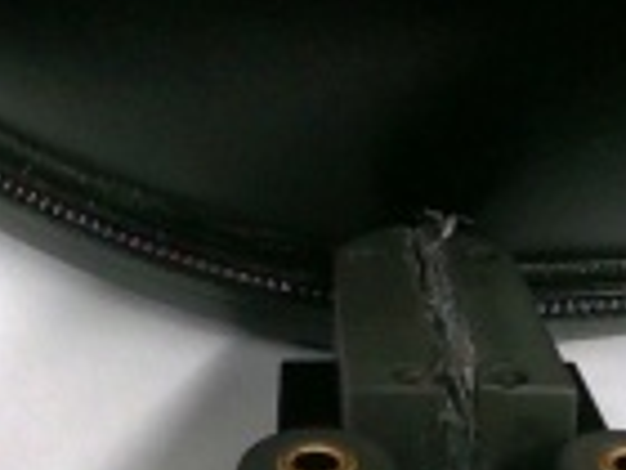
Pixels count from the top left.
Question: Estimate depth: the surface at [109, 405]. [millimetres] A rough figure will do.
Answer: 124 millimeters

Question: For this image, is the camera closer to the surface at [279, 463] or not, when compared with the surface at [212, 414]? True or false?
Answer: true

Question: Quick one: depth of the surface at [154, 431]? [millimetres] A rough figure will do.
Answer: 118 millimeters

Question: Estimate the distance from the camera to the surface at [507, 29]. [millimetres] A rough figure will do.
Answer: 106 millimeters

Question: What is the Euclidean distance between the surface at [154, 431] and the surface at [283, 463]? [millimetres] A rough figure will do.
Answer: 49 millimeters

